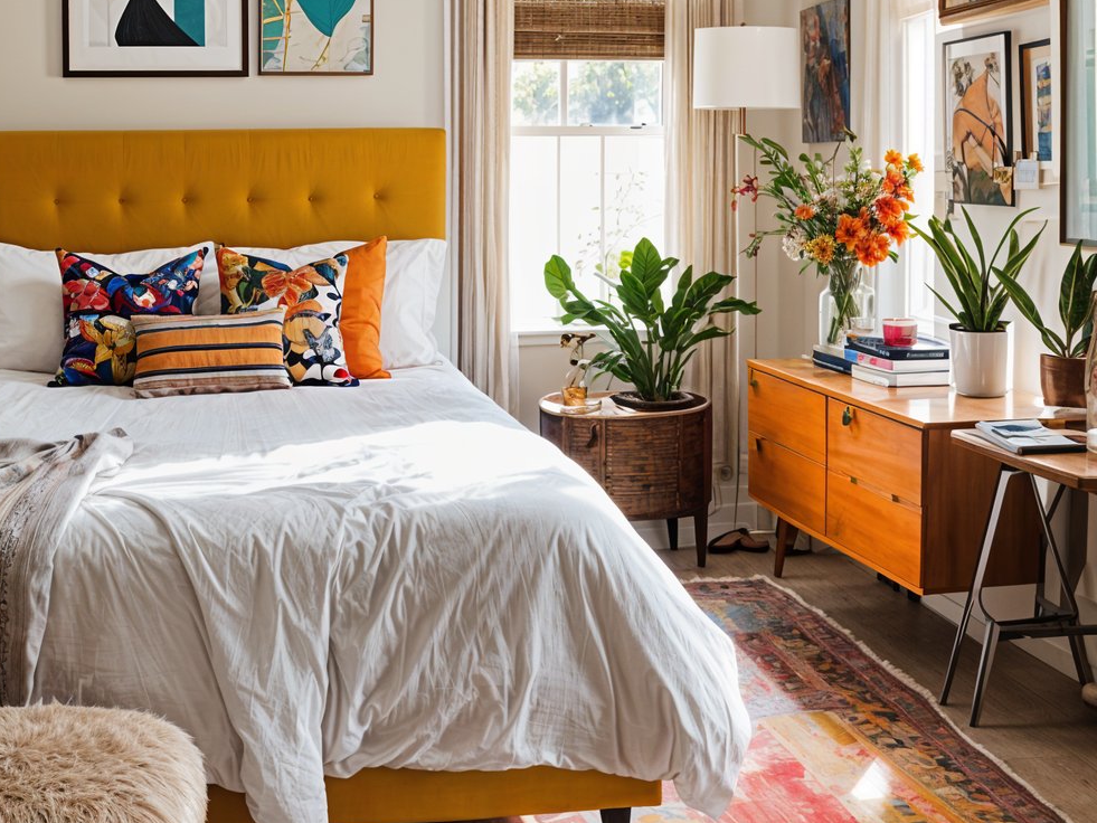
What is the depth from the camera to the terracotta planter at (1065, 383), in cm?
312.7
